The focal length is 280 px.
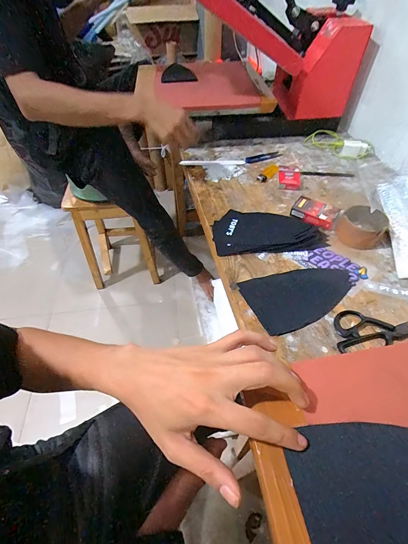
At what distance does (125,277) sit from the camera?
146.8 cm

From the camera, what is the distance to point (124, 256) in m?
1.544

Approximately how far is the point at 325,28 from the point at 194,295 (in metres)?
1.022

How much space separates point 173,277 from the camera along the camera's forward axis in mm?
1403

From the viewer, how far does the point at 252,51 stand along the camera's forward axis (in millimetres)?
1275

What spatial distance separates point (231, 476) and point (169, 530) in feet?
1.050

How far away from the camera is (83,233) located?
1.227 m

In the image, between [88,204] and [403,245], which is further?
[88,204]

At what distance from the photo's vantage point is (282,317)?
0.465 metres

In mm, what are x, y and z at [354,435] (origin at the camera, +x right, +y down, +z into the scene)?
(127, 138, 234)

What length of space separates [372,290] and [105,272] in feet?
4.149

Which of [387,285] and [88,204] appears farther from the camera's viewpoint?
[88,204]

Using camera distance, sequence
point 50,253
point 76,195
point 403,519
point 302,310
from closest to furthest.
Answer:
point 403,519 < point 302,310 < point 76,195 < point 50,253

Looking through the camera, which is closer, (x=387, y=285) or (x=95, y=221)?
(x=387, y=285)

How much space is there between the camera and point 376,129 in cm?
73.4

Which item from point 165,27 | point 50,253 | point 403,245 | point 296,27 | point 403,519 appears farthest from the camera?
point 50,253

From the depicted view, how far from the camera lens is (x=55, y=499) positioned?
0.423 m

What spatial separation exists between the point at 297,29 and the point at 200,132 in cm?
37.4

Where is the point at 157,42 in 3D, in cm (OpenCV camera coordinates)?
(-23.3, -114.6, 138.6)

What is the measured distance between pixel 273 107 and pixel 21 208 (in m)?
1.833

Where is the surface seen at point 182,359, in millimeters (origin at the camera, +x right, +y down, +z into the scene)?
(-20, 84, 264)

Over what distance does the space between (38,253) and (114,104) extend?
1290mm

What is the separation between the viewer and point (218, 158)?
788 millimetres
